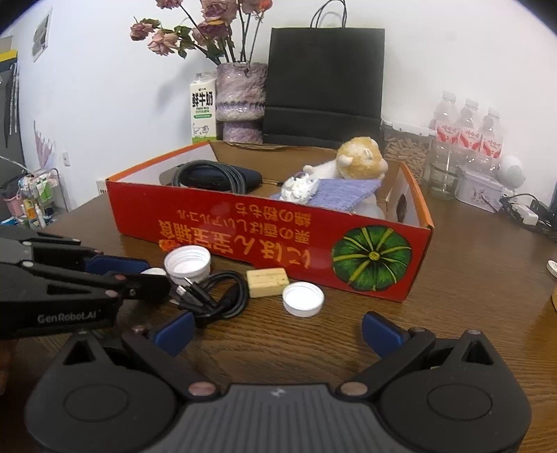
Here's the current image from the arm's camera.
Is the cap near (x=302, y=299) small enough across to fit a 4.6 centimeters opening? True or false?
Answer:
true
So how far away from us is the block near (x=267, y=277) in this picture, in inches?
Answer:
8.1 inches
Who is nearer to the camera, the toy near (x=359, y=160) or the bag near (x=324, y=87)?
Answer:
the toy
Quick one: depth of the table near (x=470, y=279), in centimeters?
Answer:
22.4 centimeters
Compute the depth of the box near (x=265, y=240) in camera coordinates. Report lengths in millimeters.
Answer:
208 millimeters
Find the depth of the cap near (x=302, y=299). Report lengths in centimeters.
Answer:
18.9 centimeters
